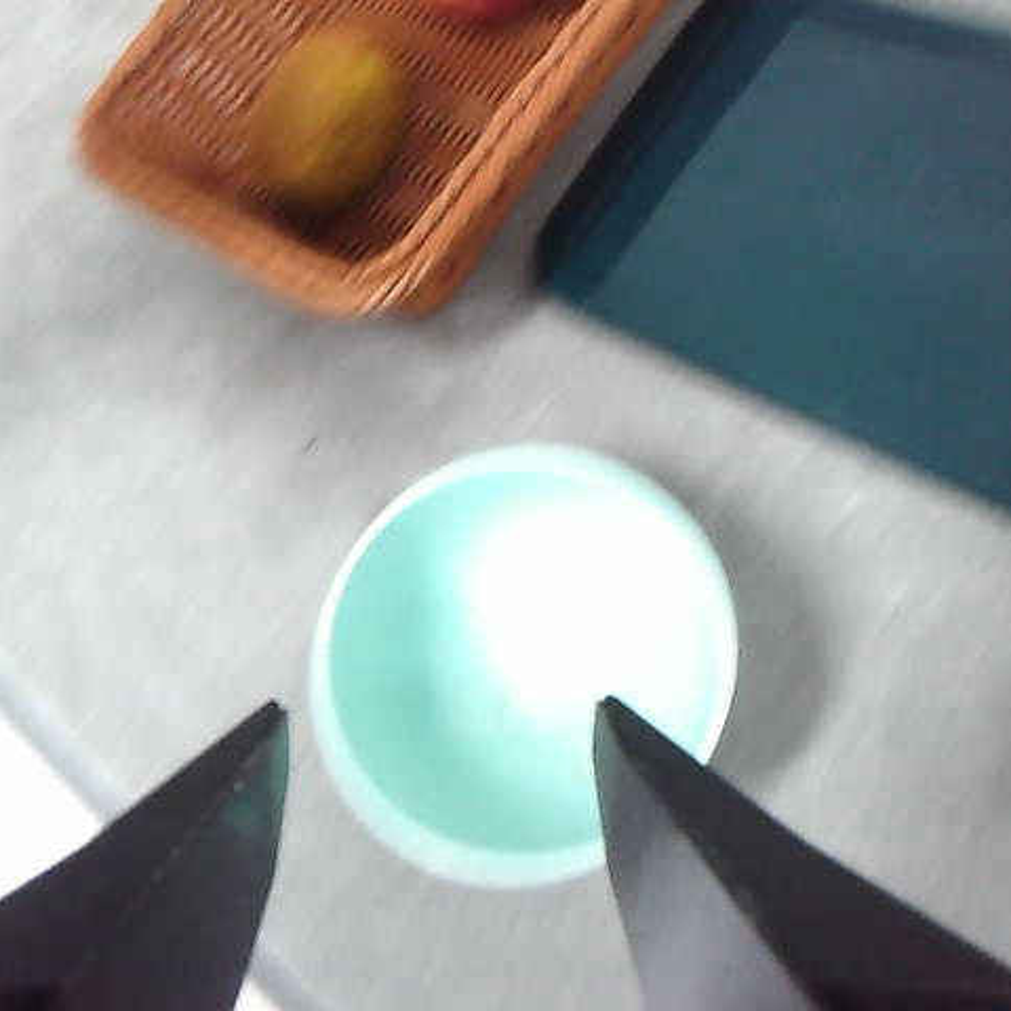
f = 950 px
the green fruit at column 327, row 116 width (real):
5.6 cm
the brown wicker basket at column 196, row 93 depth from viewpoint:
42.1 cm
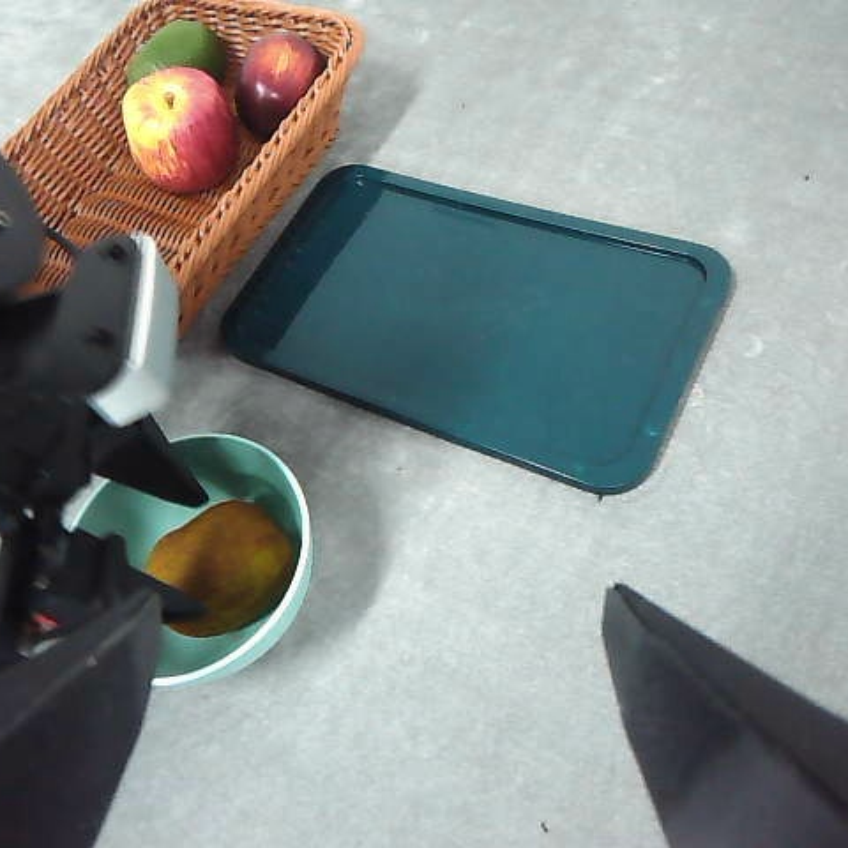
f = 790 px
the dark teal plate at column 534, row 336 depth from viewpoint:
44.4 cm
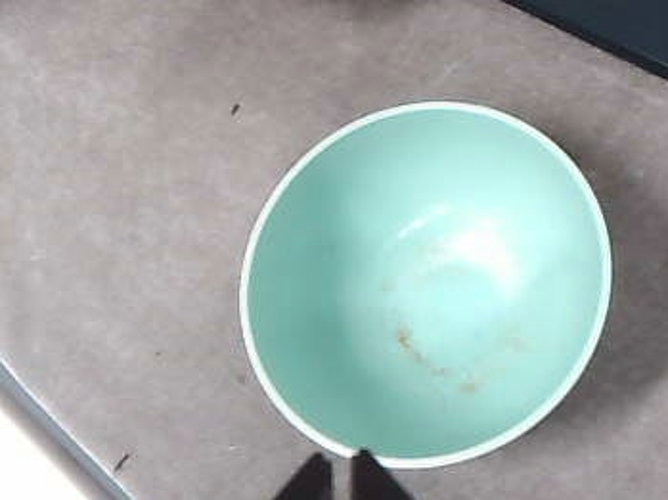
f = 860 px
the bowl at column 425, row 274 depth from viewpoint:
32.8 cm
